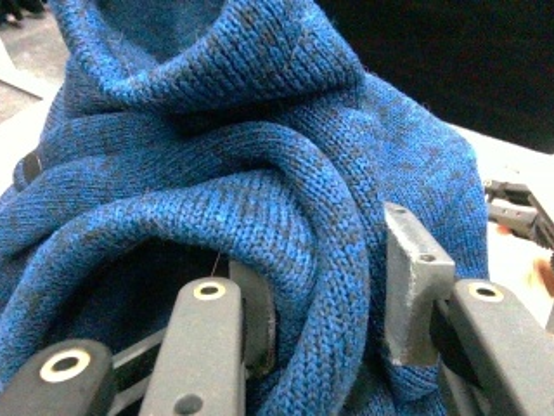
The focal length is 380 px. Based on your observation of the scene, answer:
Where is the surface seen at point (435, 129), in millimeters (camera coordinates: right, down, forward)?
(56, -28, 130)

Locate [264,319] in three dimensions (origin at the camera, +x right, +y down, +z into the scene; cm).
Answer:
(-0.3, 2.3, 7.6)

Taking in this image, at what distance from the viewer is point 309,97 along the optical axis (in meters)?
0.089

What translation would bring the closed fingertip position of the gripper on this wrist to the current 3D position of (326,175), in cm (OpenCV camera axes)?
(-0.3, -1.4, -3.3)

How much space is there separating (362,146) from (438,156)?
46 mm

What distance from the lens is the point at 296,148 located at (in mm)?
82

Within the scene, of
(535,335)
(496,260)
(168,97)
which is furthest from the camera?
(496,260)

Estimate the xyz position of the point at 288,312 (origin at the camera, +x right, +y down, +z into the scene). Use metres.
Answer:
(0.002, 0.022, 0.078)

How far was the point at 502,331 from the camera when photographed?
0.060 metres

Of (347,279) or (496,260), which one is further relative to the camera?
(496,260)

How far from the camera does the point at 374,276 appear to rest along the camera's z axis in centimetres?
8.7

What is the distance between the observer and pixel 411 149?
4.66 inches

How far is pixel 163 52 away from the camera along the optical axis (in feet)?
0.313

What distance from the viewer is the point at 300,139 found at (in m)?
0.083

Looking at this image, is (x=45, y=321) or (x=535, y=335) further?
(x=45, y=321)

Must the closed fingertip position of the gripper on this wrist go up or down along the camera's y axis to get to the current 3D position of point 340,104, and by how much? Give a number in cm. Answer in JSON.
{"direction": "up", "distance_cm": 3.2}

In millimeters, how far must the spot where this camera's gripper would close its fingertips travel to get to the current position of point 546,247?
246

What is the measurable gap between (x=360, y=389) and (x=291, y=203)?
47 mm

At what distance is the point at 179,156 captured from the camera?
0.090 meters

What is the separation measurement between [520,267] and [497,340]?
0.334 meters

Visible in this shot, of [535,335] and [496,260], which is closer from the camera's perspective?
[535,335]

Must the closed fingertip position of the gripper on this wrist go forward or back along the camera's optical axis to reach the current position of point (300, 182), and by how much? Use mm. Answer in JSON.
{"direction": "back", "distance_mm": 32}

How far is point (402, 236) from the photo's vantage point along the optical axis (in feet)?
0.270

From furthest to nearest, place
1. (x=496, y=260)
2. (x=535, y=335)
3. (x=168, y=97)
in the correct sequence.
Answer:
(x=496, y=260)
(x=168, y=97)
(x=535, y=335)

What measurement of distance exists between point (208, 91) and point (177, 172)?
2.2cm

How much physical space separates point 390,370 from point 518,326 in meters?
0.036
